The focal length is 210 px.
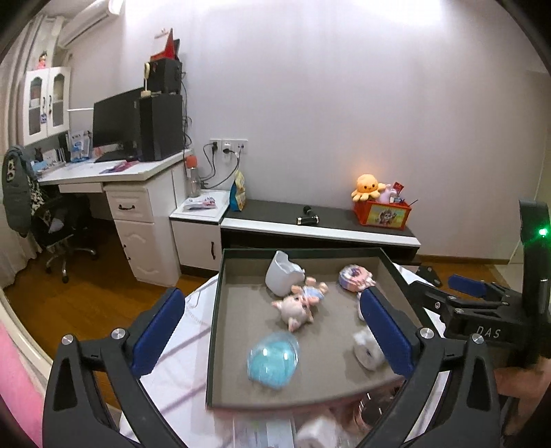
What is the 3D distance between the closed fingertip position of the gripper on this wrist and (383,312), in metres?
0.07

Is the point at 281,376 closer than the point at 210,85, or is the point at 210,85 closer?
the point at 281,376

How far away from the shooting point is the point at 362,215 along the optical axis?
119.9cm

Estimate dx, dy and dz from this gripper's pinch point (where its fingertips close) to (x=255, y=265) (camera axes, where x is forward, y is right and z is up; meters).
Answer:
(0.207, -0.023, -0.028)

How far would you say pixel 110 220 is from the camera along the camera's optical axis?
5.321 feet

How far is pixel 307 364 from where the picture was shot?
0.22m

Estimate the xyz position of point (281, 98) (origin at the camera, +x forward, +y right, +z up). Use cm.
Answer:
(107.8, 6.3, 75.0)

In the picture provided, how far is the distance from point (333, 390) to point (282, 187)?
49.26 inches

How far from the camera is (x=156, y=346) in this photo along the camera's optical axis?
0.07 metres

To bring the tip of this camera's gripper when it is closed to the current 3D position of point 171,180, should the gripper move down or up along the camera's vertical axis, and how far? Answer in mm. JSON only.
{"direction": "up", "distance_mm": 294}

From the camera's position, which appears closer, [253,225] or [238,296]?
[238,296]

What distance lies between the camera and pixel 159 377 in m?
0.18

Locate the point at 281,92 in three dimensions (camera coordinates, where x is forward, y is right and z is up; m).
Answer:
(1.057, 0.065, 0.784)

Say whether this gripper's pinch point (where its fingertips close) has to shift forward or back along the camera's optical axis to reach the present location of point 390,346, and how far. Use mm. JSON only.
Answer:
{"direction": "back", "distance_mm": 62}

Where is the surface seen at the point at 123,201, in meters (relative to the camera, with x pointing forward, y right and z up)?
(0.875, -0.737, 0.126)

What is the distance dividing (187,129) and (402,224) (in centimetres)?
150.9

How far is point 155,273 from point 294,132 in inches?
46.71

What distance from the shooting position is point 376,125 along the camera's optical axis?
1.09 m

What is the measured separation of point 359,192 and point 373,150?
11.83 inches

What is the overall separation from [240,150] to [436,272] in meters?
1.85

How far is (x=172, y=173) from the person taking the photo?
3.481 feet

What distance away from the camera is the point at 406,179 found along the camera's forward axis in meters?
1.23

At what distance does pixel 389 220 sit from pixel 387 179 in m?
0.30

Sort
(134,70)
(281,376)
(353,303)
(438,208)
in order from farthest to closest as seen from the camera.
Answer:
(438,208) > (134,70) > (353,303) > (281,376)

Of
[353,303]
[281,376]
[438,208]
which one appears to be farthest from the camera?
[438,208]

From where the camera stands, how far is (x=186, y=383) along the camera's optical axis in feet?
0.60

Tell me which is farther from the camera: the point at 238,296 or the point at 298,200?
the point at 298,200
